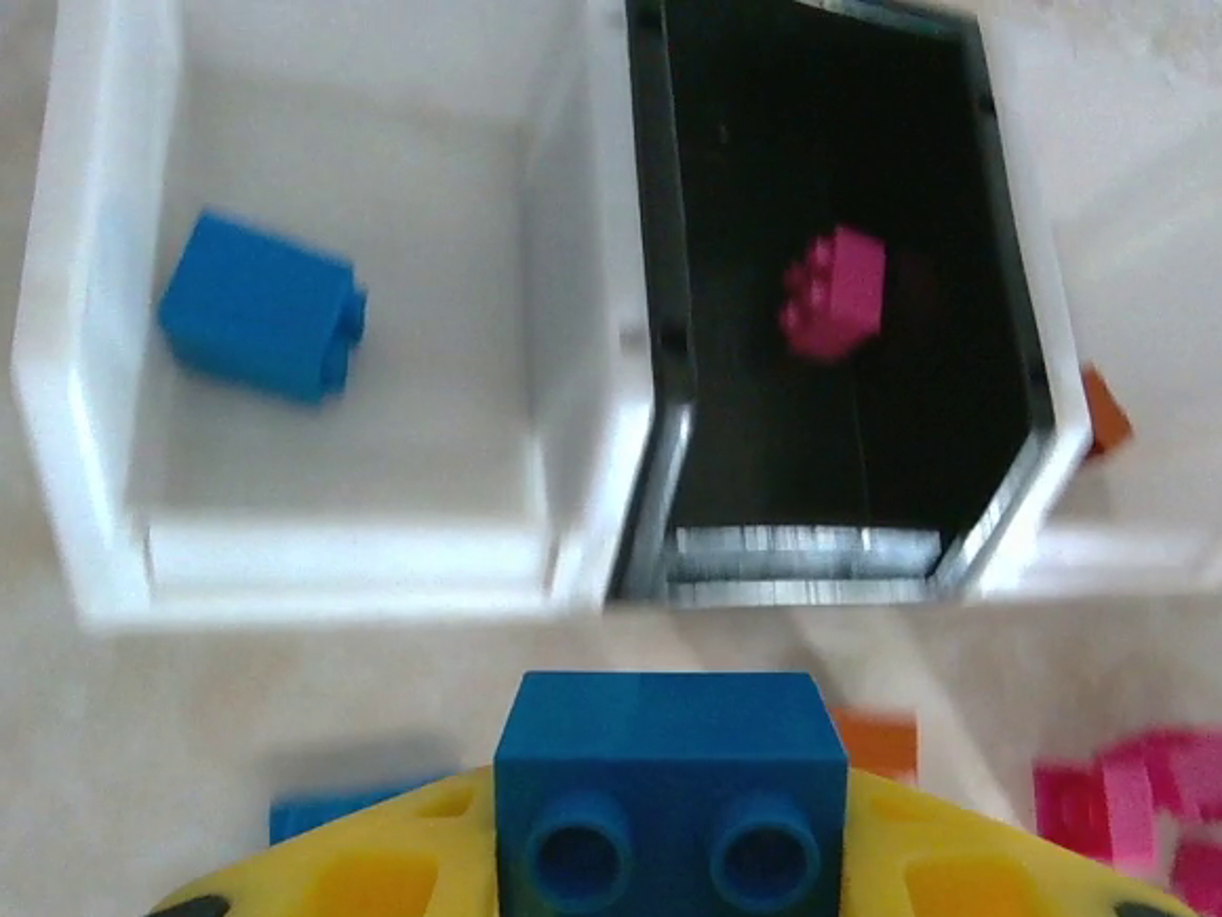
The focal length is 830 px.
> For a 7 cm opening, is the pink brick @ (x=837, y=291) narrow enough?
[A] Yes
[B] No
[A]
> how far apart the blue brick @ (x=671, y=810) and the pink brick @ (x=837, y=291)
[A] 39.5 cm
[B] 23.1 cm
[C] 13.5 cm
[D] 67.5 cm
[B]
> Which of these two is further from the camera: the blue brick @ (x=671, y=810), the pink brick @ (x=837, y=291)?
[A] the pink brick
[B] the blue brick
[A]
